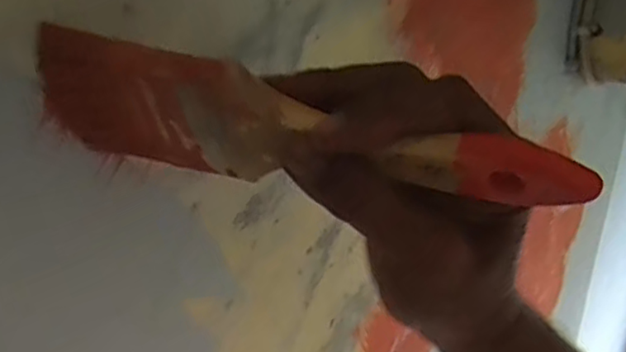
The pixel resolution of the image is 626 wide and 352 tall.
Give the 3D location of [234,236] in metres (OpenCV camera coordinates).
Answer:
(-0.045, 0.035, 0.366)

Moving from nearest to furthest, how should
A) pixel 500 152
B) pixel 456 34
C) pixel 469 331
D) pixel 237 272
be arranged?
pixel 500 152 < pixel 469 331 < pixel 237 272 < pixel 456 34

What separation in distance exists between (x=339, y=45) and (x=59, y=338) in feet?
0.712

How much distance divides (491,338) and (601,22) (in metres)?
0.393

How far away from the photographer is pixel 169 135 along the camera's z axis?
0.264 m

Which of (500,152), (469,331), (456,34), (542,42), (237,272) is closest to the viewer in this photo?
(500,152)

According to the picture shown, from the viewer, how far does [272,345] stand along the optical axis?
0.426m

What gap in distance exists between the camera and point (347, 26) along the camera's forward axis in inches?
14.47

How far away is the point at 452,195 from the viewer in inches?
9.22

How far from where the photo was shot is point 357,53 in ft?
1.248

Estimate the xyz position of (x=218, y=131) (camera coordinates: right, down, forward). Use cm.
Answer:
(-3.7, -1.7, 25.4)

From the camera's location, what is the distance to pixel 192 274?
0.354 metres

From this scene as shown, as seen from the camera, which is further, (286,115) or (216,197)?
(216,197)

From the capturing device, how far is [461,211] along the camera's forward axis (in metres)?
0.236

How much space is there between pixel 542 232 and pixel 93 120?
537mm

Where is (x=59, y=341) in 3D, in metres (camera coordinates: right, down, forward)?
(-0.129, 0.085, 0.328)

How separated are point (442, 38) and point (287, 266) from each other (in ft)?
0.611

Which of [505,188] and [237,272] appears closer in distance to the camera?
[505,188]

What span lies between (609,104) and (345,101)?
53.8 cm

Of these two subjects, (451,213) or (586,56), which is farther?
(586,56)

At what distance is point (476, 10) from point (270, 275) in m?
0.235

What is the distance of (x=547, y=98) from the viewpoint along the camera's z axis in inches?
23.21

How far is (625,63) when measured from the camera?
0.553 metres
